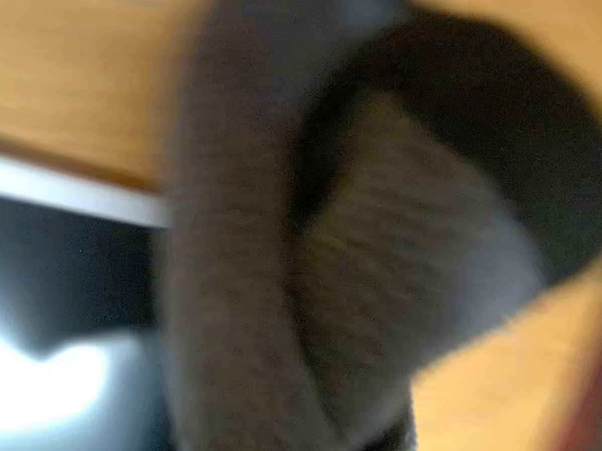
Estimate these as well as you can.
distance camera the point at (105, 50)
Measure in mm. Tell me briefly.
Roughly 79 mm from the viewpoint.
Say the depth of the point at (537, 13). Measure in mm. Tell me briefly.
Approximately 179 mm.
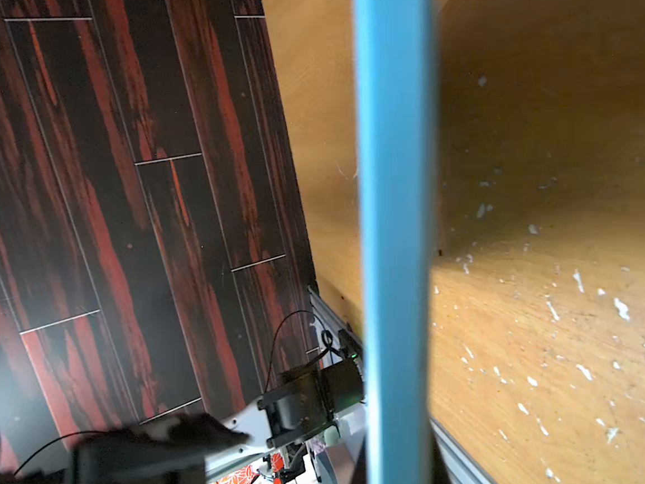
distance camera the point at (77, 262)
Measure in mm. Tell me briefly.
Roughly 698 mm from the viewpoint.
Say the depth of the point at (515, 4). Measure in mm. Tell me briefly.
Approximately 175 mm.
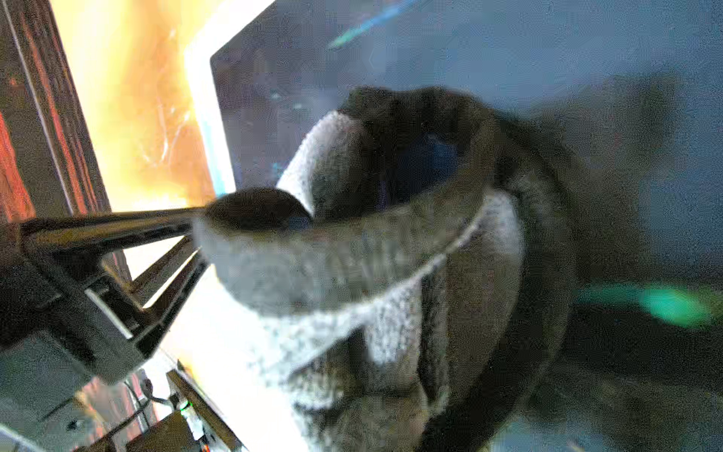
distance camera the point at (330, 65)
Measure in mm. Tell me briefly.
Roughly 90 mm from the viewpoint.
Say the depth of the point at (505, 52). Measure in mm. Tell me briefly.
Approximately 61 mm.
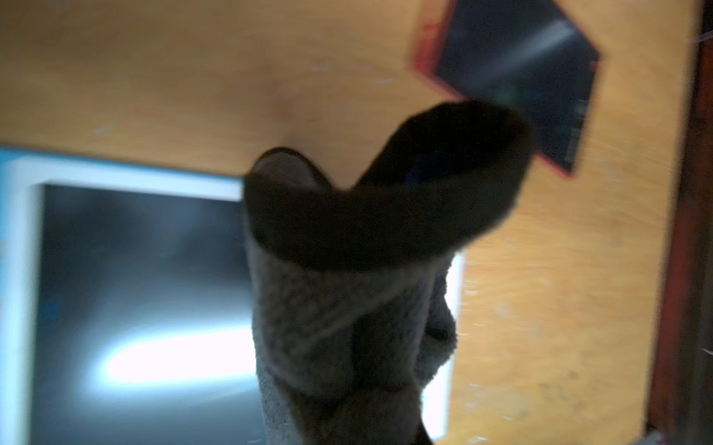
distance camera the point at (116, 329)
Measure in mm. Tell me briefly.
Roughly 133 mm from the viewpoint.
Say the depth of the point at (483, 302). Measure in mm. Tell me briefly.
Approximately 240 mm.
